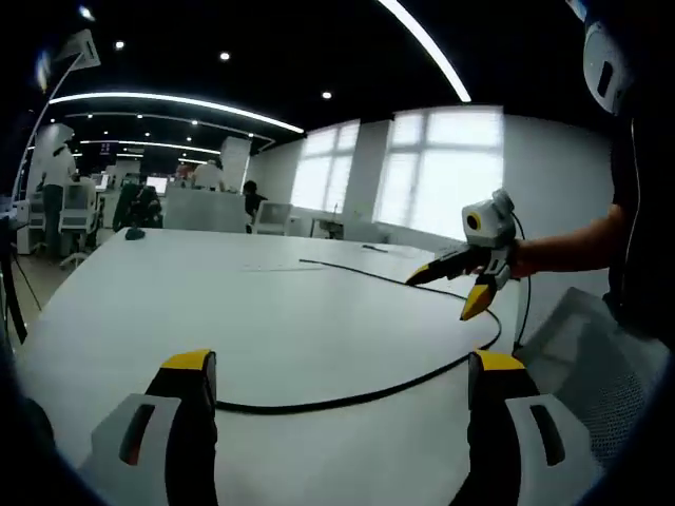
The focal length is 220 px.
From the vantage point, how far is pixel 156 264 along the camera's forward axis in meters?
0.413

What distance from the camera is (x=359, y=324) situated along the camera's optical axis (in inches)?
14.87

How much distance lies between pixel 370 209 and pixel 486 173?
1.806m

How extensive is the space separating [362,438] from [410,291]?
20.44 inches

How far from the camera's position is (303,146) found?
185.91 inches

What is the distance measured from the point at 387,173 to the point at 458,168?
43.63 inches

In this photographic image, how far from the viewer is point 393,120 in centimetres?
300.2

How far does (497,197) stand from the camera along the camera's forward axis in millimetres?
253

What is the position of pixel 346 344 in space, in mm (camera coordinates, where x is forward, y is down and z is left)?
(307, 130, -7)

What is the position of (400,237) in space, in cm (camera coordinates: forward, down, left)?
(299.1, -23.6, -80.8)

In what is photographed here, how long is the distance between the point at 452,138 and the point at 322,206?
2.677m

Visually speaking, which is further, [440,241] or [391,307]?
[440,241]

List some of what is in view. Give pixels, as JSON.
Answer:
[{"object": "black cable", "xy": [359, 396]}]

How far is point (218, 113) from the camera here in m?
3.812

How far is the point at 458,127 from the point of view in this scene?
7.382 feet

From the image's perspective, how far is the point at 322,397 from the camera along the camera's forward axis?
0.633 ft

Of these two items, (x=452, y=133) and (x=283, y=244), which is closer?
(x=283, y=244)

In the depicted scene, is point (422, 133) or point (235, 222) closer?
point (235, 222)
